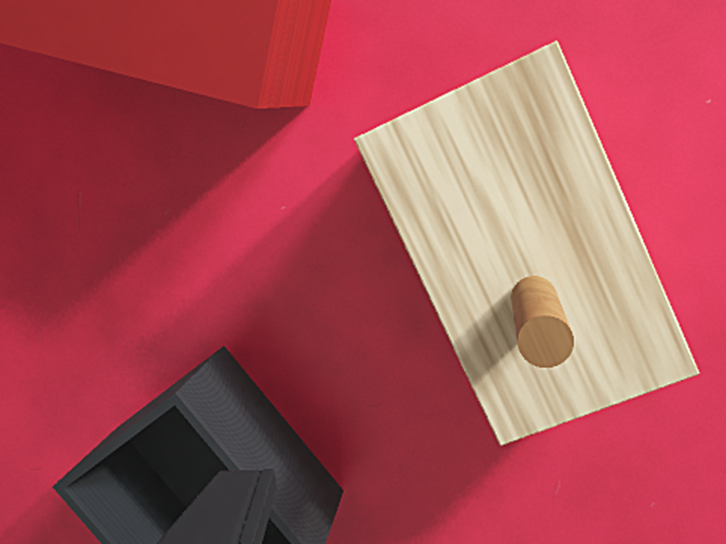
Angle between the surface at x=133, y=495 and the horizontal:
90°
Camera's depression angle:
72°
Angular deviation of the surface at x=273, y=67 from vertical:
0°
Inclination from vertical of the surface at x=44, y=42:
90°
